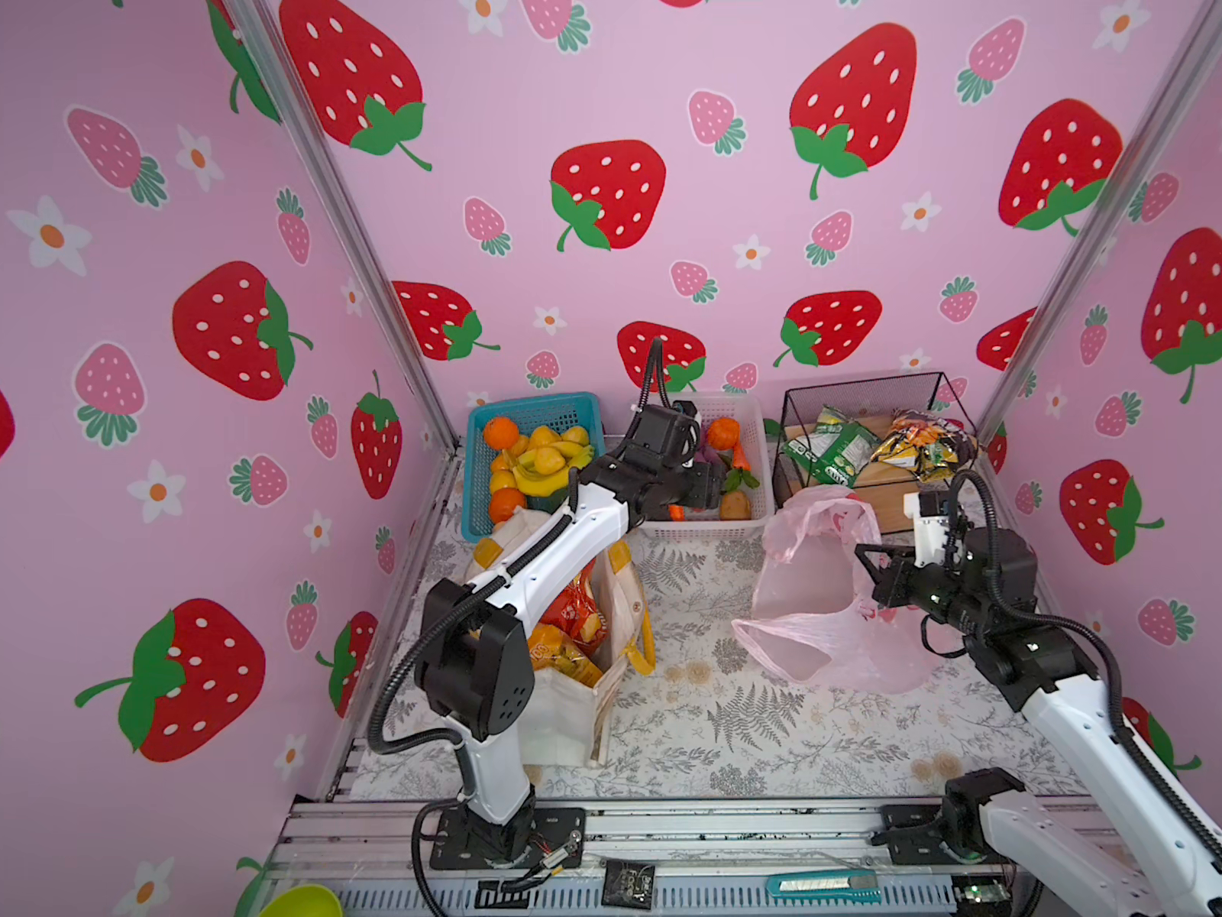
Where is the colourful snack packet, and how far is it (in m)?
(932, 447), 0.924 m
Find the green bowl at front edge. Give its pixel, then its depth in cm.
(304, 895), 67.3 cm
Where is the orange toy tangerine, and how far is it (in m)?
(502, 433), 1.149 m
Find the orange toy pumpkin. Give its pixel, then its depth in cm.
(724, 433), 117.0 cm
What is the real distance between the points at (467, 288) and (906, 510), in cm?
84.0
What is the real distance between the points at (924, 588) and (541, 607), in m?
0.436
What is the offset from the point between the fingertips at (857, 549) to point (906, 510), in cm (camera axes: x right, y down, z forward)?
3.7, -5.5, -7.8
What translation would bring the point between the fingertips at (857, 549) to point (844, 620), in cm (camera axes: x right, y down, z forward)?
-3.2, 8.8, -4.9
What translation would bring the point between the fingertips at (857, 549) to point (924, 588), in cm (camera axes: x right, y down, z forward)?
4.5, 3.5, -11.1
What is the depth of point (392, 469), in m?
1.057
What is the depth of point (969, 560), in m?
0.585
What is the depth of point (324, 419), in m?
0.854
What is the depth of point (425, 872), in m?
0.710
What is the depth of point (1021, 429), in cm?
115.9
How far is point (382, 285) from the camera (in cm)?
96.5
